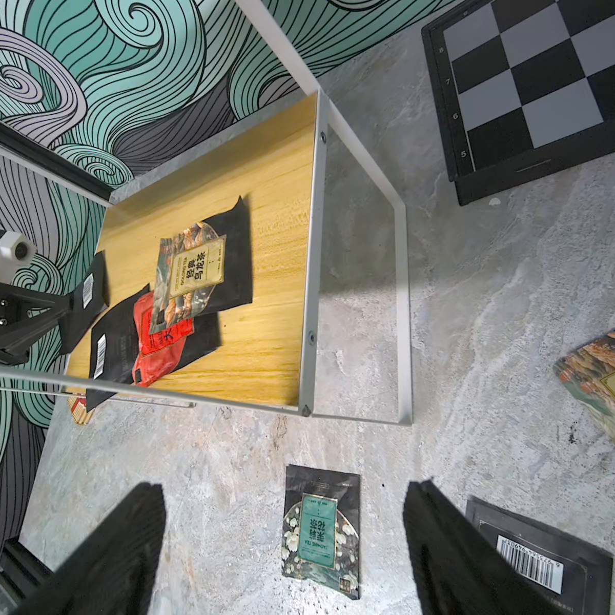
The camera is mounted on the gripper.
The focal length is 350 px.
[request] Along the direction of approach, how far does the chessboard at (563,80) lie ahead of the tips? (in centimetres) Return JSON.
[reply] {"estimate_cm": 24}
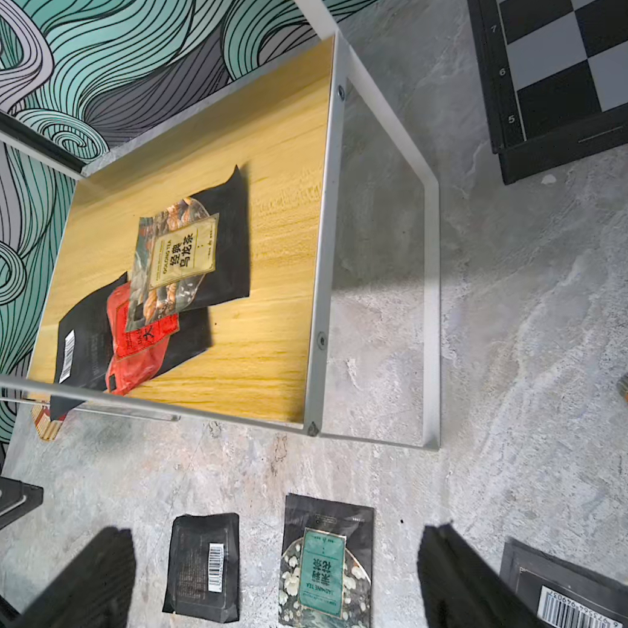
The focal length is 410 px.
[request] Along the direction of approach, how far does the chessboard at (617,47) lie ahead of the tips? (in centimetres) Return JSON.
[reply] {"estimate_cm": 22}
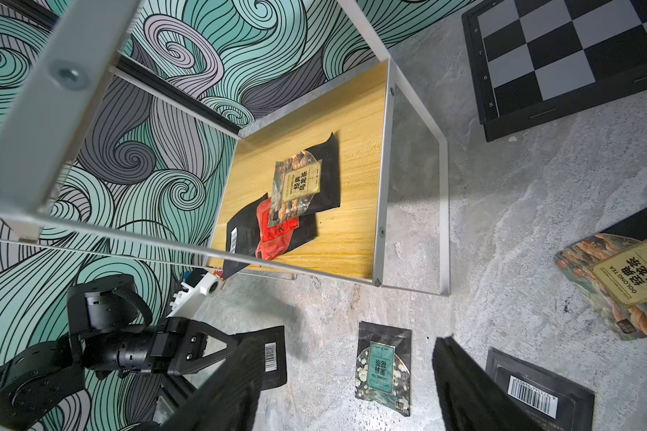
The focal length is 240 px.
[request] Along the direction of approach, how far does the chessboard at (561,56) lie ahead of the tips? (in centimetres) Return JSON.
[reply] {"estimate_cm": 23}
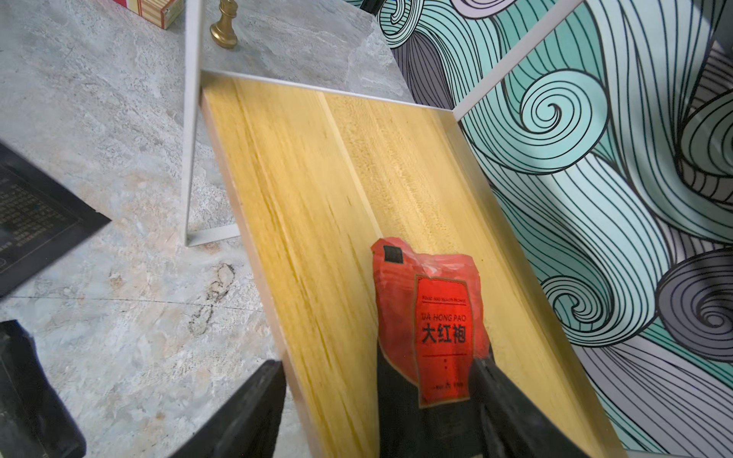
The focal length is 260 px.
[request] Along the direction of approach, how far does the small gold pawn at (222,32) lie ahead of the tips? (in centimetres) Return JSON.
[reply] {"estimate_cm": 30}
